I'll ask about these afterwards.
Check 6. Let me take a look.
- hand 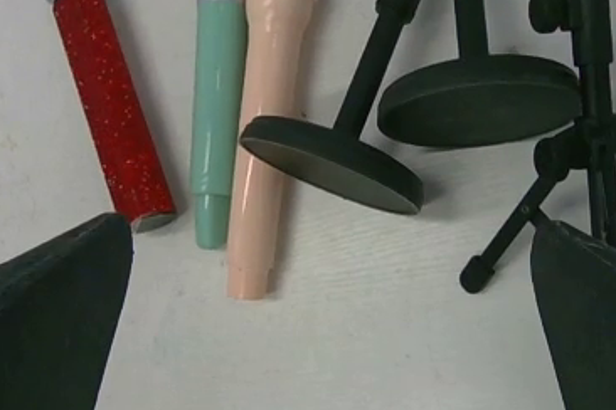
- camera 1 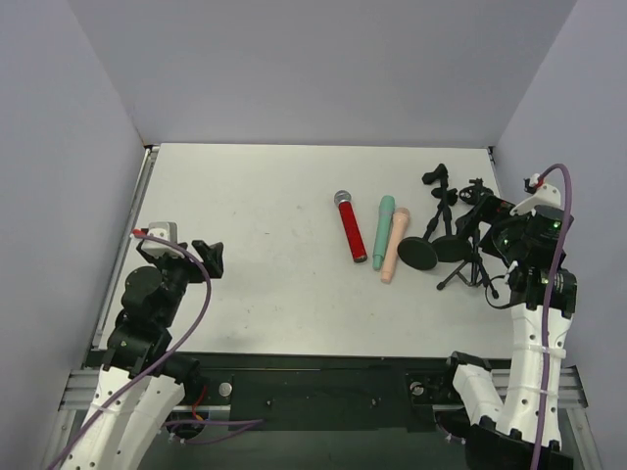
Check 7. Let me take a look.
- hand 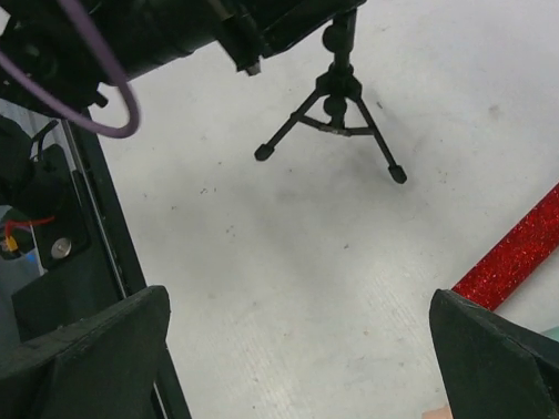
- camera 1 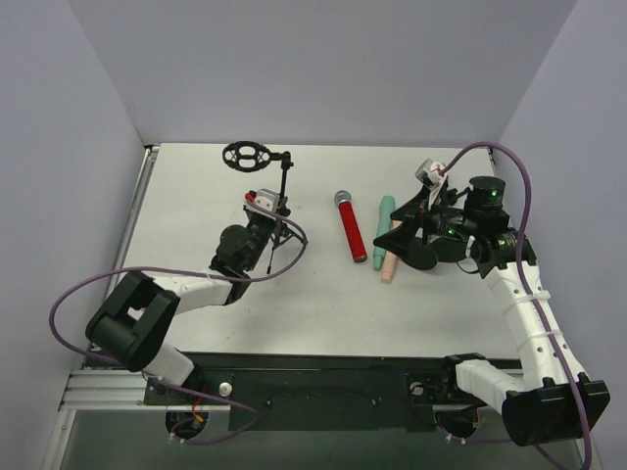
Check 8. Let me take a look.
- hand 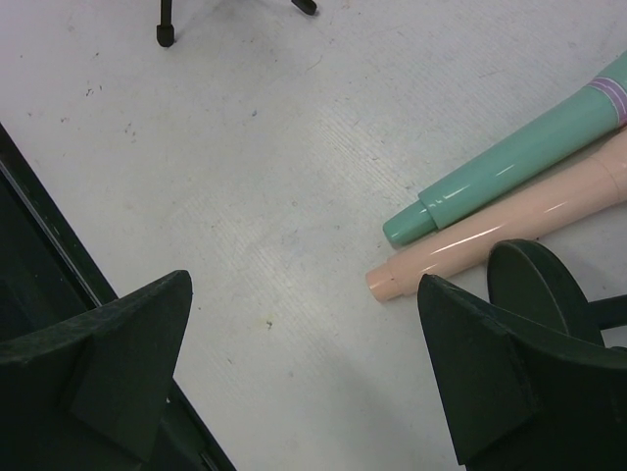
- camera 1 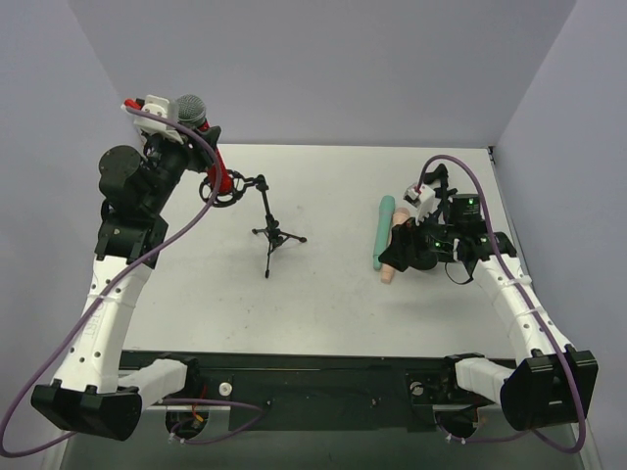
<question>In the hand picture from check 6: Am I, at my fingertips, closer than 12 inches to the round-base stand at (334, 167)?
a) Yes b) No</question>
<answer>a</answer>
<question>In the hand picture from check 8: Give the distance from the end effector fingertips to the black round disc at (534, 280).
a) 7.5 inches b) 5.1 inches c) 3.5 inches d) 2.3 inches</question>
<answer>b</answer>
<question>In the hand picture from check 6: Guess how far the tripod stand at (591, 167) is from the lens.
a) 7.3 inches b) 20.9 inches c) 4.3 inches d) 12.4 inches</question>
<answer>d</answer>
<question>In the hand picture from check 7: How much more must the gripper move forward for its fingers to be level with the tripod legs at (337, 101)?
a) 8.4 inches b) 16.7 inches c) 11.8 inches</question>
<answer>c</answer>
